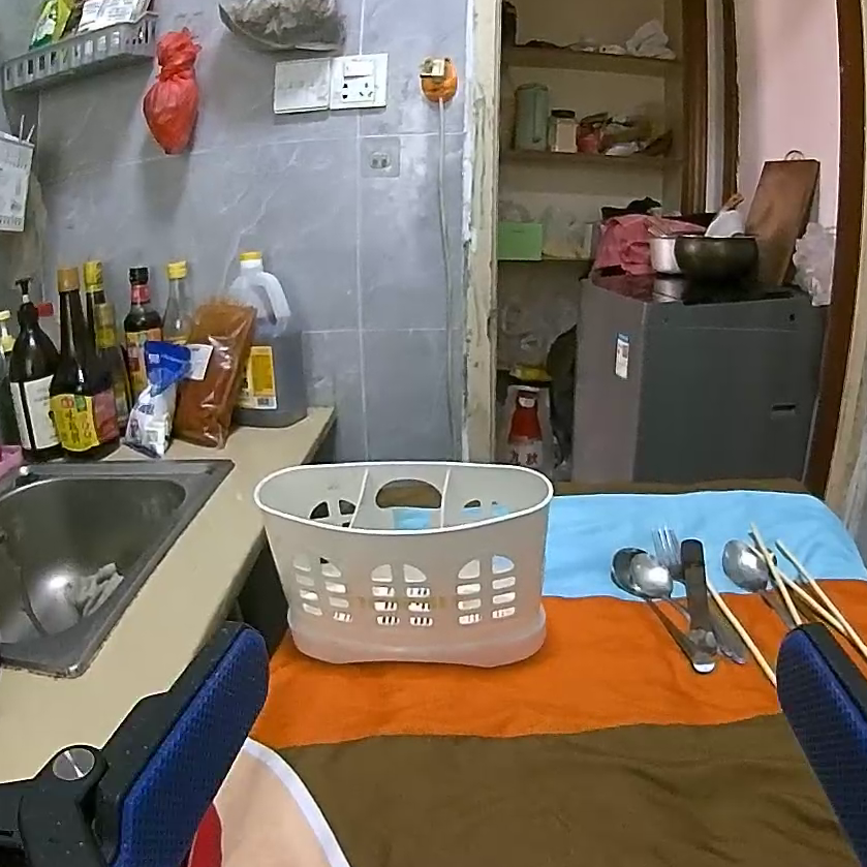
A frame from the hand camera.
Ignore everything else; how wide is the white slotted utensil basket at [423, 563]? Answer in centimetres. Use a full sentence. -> From the image, the width of the white slotted utensil basket at [423, 563] is estimated at 17.8cm.
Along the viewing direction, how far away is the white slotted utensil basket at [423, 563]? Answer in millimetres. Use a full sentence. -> The white slotted utensil basket at [423, 563] appears at a camera distance of 379mm.
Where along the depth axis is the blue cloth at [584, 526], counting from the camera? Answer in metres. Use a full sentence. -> In this image, the depth of the blue cloth at [584, 526] is roughly 0.596m.
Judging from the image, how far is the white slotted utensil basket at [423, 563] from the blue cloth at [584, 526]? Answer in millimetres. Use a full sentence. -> The vector from the white slotted utensil basket at [423, 563] to the blue cloth at [584, 526] has a length of 249mm.
